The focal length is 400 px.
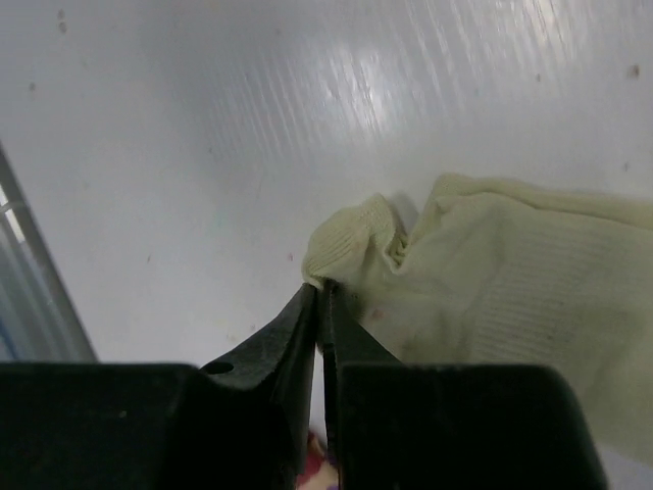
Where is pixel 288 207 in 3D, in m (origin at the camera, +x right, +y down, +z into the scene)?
(-0.018, -0.014, 0.158)

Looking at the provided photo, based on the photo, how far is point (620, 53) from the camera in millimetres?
106

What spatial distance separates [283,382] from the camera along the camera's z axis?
6.4 centimetres

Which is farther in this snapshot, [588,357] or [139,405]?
[588,357]

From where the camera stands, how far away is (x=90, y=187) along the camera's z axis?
19.7cm

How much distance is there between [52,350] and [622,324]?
292 mm

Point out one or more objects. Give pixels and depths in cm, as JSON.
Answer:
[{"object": "pale olive-green sock", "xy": [510, 306], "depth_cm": 12.4}]

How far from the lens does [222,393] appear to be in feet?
0.132

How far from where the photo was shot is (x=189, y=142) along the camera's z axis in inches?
6.58

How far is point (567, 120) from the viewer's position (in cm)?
11.5

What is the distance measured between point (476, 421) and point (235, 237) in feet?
0.497

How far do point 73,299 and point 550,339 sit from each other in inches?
9.43

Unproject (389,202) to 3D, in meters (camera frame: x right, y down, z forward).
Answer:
(0.019, -0.014, 0.141)

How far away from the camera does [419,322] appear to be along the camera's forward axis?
13.7 centimetres

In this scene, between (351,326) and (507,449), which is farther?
(351,326)

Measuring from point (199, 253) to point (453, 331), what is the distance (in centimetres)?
11.5

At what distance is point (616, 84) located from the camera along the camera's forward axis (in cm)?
10.8

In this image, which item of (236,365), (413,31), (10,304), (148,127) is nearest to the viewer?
(236,365)
